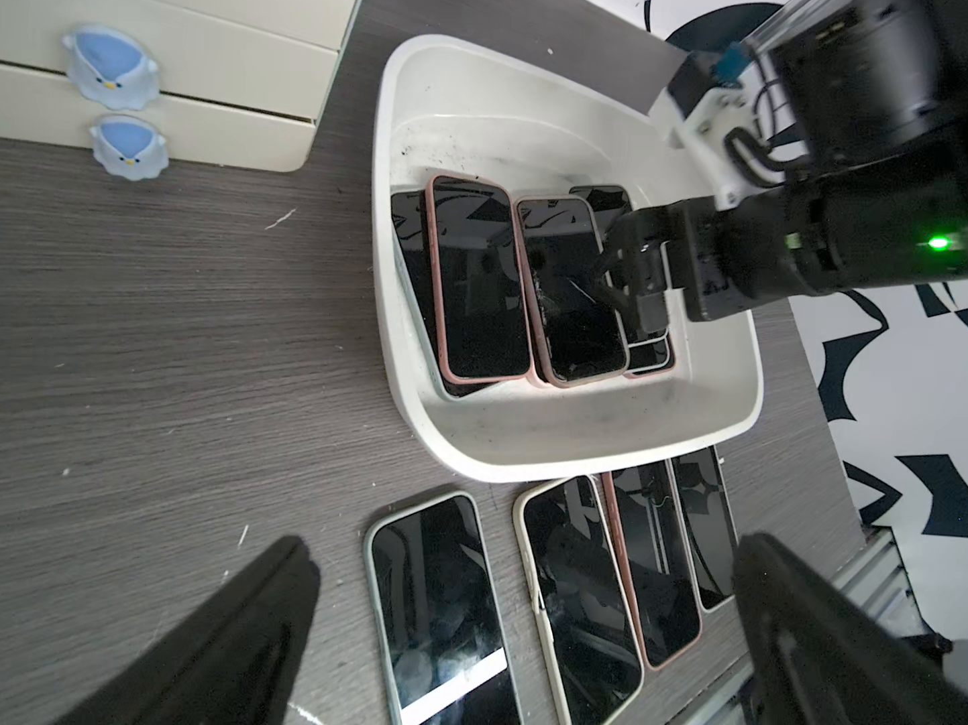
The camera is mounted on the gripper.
- end effector to the top phone near (x=484, y=346) axial: 21.5 cm
- the laid-out phone near (x=448, y=679) lateral side relative to the gripper: Left
- TCP lateral offset to the top phone near (x=484, y=346): Left 2.2 cm
- gripper advance needed to reach the laid-out phone near (x=448, y=679): 8.1 cm
